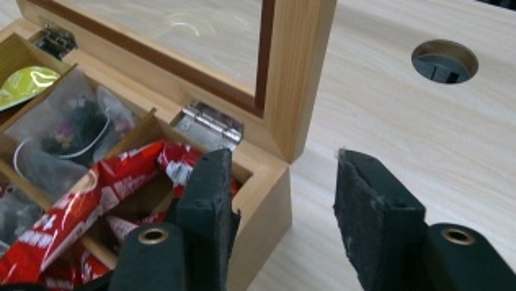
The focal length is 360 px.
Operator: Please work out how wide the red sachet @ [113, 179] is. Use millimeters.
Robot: ~17 millimeters
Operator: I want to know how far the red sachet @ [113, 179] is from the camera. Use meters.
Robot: ~0.170 meters
